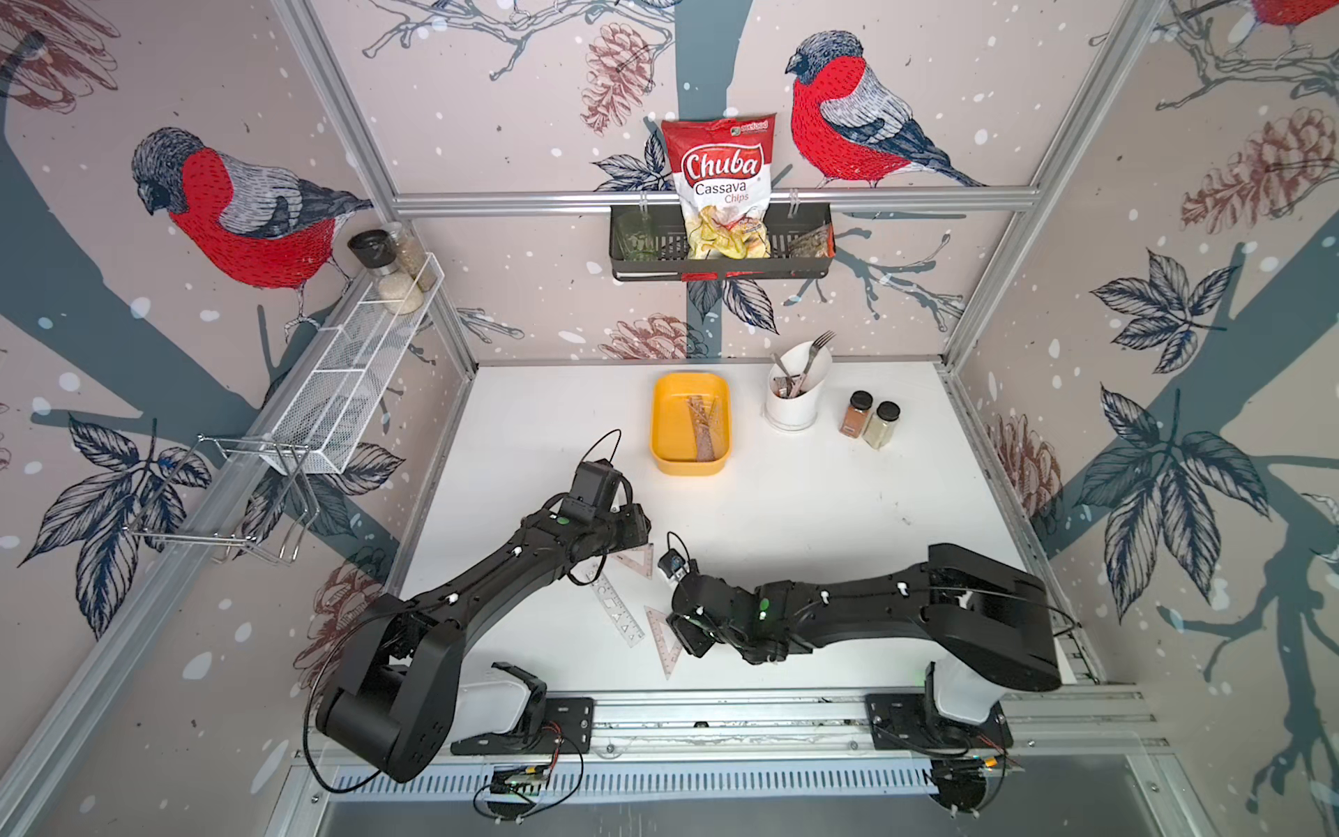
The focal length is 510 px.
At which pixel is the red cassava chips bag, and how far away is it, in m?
(722, 167), 0.817 m
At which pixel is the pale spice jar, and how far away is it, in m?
(878, 432), 1.027 m
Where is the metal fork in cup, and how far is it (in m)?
(818, 343), 1.020 m
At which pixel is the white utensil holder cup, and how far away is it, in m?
(796, 381), 1.070 m
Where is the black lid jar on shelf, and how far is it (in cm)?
(376, 249), 78.8 cm
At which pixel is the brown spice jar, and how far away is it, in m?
(857, 412), 1.028 m
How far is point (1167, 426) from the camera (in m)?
0.720
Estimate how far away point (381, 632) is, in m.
0.431
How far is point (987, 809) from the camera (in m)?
0.679
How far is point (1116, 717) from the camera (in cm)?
75.8
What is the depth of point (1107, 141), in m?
0.846
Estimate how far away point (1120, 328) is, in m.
0.787
